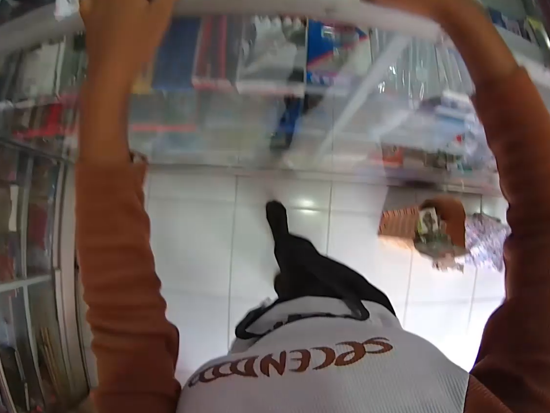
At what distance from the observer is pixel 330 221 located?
4.296 ft

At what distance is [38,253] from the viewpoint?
3.296ft

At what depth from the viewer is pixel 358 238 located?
1.260m

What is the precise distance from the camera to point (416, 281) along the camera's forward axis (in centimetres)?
124.4

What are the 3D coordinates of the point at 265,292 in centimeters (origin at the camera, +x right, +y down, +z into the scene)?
(-4.5, 36.3, 123.5)

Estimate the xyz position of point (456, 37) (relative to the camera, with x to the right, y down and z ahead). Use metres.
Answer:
(0.140, -0.135, 0.176)

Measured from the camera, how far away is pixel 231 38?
391 mm

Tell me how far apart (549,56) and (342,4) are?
0.807 ft

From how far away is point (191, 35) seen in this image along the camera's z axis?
37.9 cm

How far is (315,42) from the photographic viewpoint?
1.283ft

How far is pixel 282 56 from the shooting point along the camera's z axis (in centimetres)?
38.4

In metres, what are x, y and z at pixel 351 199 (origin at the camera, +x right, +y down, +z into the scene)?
(0.353, -0.033, 1.348)

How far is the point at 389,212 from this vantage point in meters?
1.220
